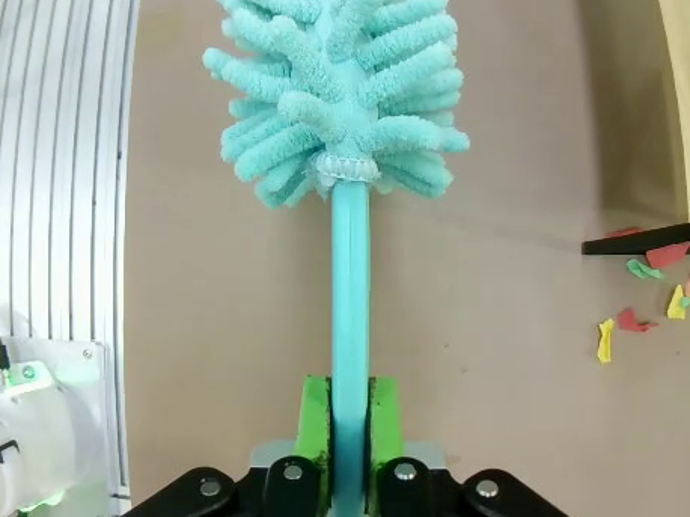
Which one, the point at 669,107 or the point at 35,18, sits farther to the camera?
the point at 35,18

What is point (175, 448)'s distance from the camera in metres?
0.439

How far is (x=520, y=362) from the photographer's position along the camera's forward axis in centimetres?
43.5

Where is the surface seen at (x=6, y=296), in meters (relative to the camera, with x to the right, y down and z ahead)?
(-0.420, 0.049, 0.586)

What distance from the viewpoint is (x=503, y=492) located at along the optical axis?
9.6 cm

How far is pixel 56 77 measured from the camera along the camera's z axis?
59.6 cm

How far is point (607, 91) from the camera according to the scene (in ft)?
1.444

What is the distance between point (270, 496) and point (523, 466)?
40.0 centimetres

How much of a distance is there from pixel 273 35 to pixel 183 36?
0.379m

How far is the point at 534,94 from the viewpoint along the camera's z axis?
44.2cm

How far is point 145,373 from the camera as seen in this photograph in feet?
1.448

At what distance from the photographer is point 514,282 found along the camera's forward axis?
0.437 metres

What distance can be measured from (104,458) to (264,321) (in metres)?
0.313

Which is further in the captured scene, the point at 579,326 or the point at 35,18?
the point at 35,18

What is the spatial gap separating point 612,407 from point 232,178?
38.7 centimetres

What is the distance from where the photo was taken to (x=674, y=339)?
1.417ft

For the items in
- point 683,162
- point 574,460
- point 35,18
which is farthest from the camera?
point 35,18

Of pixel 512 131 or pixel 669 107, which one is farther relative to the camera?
pixel 512 131

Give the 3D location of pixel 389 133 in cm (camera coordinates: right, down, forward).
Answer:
(1.0, -2.9, 12.3)

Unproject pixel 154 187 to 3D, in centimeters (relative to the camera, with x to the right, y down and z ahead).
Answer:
(-16.4, -6.1, 44.6)

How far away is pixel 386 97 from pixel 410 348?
13.23 inches

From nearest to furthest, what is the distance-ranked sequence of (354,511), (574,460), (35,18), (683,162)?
1. (354,511)
2. (683,162)
3. (574,460)
4. (35,18)

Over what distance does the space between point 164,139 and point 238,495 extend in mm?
402
